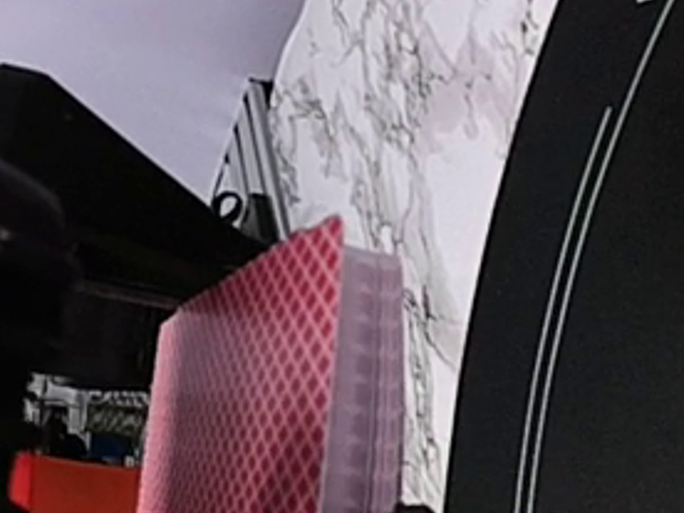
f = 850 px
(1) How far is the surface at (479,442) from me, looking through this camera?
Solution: 0.280 metres
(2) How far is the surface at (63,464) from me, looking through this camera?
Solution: 0.808 metres
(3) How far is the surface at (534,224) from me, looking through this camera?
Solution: 0.265 metres
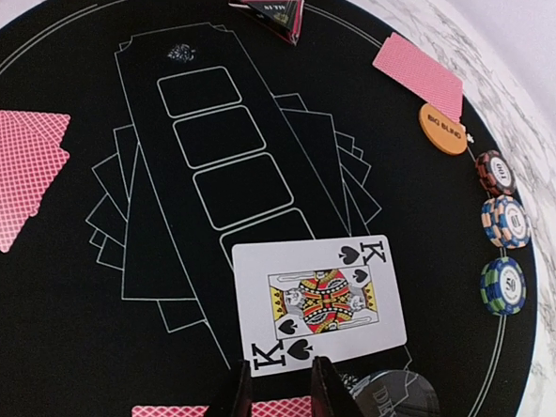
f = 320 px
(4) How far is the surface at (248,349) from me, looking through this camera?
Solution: 0.136 metres
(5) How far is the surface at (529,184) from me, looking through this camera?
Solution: 0.254 metres
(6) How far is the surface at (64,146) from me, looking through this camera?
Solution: 0.148 metres
